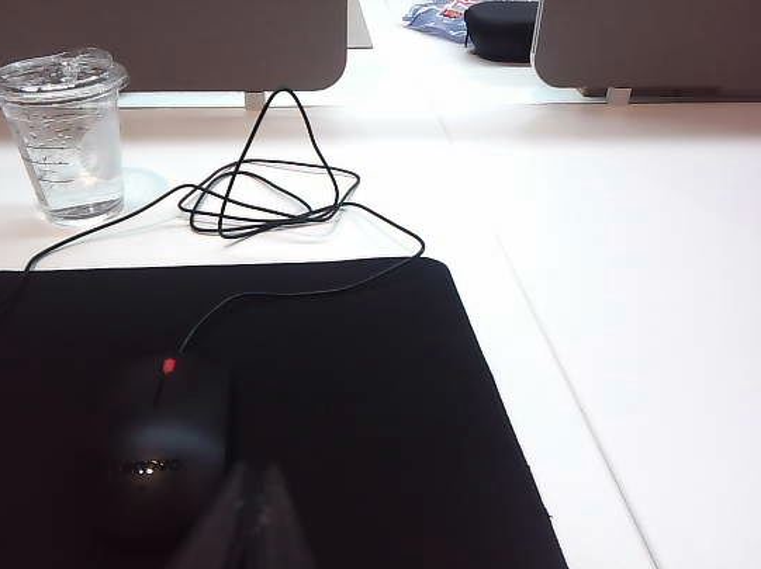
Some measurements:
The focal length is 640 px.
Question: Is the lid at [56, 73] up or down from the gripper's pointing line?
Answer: Down

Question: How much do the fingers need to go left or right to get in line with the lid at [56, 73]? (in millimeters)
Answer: 182 mm left

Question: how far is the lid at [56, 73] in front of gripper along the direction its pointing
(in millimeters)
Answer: Approx. 380 mm

